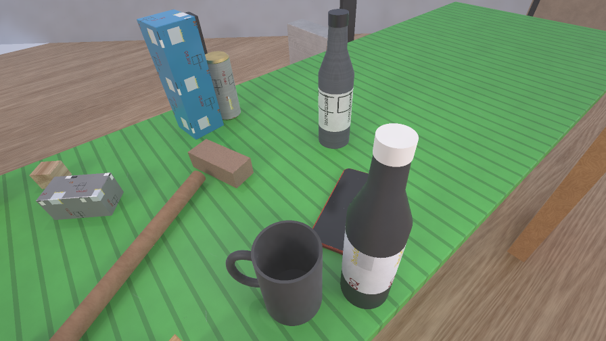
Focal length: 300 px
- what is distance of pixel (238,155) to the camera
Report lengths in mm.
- 509 millimeters
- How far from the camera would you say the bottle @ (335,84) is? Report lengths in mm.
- 476 millimeters
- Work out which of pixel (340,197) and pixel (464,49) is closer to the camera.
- Pixel (340,197)
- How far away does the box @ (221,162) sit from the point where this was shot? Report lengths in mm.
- 496 millimeters
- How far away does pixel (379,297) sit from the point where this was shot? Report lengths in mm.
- 332 millimeters
